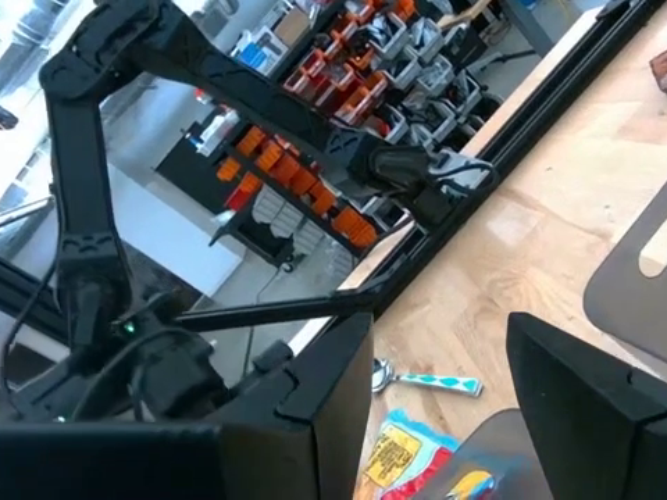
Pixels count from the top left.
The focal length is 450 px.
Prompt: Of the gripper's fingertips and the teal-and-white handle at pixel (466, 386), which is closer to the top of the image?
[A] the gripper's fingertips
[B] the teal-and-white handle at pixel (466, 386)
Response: [A] the gripper's fingertips

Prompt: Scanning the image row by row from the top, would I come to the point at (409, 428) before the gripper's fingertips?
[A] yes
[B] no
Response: [B] no

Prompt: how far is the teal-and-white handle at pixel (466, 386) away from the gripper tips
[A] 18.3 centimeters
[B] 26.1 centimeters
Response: [B] 26.1 centimeters

